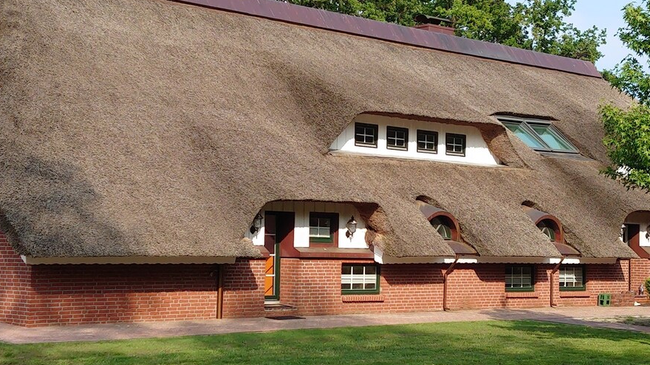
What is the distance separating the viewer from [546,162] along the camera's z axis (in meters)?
31.2

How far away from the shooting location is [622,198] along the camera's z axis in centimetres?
2991

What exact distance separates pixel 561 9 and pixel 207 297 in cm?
3843

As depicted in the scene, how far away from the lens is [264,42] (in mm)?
29794

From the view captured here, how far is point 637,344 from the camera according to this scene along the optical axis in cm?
1898

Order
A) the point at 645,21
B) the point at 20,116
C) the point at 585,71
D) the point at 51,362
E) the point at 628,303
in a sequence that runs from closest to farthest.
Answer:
the point at 51,362 < the point at 645,21 < the point at 20,116 < the point at 628,303 < the point at 585,71

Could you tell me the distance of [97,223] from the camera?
63.9 feet

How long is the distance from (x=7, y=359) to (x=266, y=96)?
13220 mm

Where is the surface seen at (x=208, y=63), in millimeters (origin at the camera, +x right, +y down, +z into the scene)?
(-3061, -3131, 26982)

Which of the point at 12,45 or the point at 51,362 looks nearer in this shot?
the point at 51,362

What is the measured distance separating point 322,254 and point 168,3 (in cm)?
964

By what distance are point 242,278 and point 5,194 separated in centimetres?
588

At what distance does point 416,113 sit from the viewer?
27743mm

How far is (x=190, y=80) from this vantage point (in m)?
25.8

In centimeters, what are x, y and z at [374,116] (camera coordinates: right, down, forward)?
(137, -180, 2798)

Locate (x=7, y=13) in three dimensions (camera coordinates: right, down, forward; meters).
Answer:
(-7.51, -4.01, 24.39)

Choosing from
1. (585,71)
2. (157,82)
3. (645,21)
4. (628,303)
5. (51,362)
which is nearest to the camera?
(51,362)

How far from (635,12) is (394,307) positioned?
10.8m

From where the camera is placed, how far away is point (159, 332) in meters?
19.1

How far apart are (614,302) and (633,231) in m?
2.62

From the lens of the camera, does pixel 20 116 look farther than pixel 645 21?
Yes

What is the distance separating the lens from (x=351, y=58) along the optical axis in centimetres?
3137

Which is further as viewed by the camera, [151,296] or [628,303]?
[628,303]
